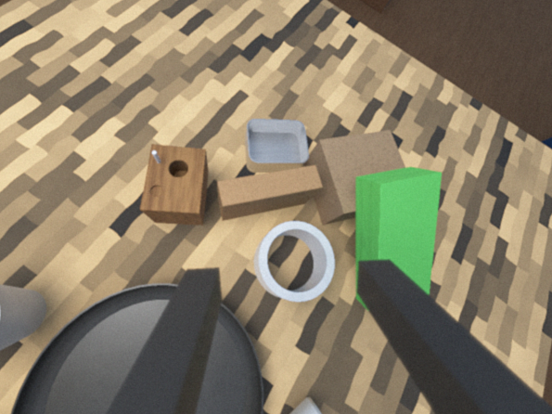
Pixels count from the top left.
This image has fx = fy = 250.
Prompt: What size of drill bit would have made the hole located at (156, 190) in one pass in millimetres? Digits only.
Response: 14

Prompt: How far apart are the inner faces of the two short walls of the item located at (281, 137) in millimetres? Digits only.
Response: 86

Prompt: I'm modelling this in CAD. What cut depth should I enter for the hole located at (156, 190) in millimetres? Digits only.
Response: 3

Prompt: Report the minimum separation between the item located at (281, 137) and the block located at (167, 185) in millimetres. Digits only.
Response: 58

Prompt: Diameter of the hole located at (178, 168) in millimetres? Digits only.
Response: 23

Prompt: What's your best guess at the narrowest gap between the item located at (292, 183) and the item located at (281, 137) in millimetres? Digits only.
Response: 22

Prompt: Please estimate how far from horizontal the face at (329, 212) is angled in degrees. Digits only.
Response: 90

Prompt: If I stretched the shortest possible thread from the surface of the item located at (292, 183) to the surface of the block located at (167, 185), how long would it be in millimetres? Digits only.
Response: 17

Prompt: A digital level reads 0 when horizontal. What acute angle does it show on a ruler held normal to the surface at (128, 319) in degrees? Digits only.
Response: 90

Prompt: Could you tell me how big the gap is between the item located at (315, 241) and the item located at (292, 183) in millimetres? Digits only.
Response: 28

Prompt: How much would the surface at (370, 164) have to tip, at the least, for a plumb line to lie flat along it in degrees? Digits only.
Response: 90

